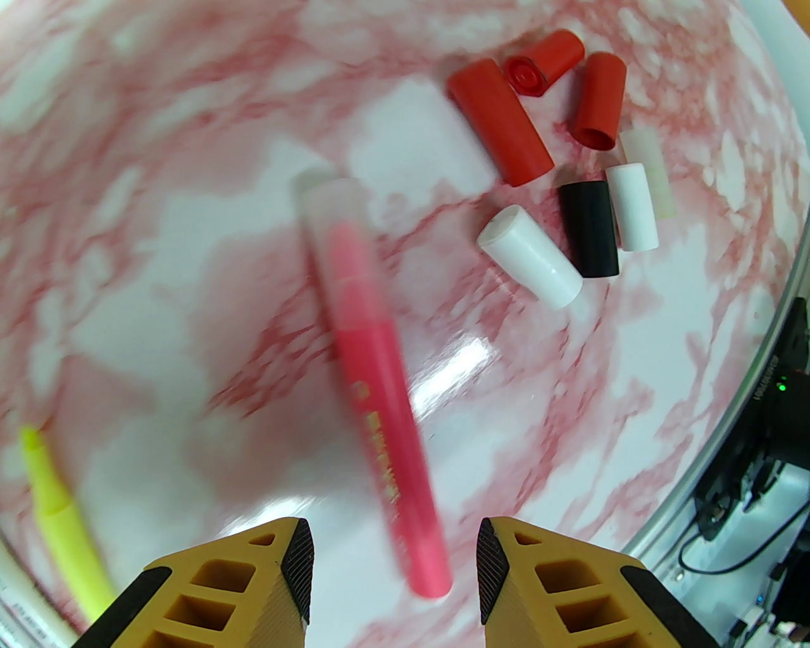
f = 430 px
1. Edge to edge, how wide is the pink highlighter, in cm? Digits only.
1.4
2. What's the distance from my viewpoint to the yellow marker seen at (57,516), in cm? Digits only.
8.2
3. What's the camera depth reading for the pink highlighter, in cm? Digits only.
10.3
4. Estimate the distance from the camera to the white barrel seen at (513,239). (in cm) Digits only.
11.2
